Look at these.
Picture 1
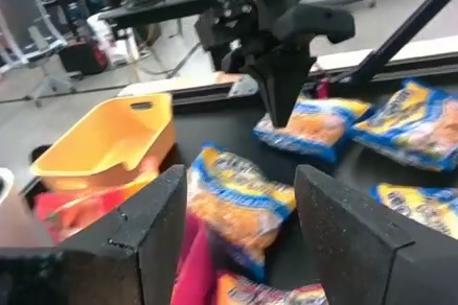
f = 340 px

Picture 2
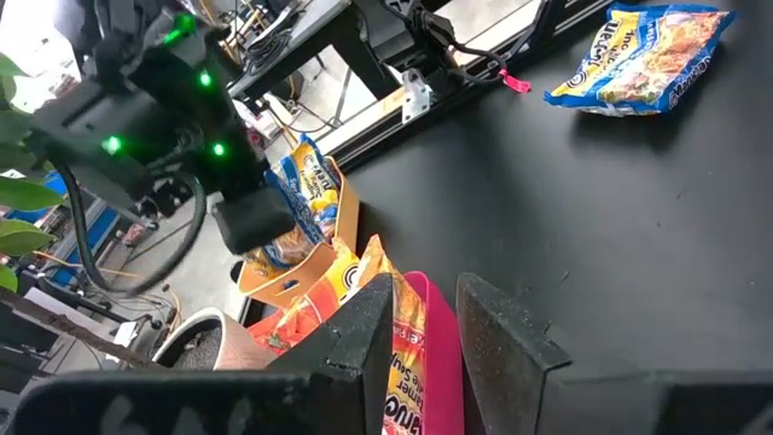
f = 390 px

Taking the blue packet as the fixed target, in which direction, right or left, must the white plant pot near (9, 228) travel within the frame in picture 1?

right

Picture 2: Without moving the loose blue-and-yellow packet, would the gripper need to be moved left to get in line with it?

No.

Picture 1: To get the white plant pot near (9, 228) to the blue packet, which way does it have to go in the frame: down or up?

up

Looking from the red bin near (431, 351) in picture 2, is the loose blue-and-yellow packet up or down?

up

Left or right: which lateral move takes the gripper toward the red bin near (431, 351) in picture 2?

right

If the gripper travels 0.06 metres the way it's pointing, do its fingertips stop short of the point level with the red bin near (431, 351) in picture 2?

Yes.

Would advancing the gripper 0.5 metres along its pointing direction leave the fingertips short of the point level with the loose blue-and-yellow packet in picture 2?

No.

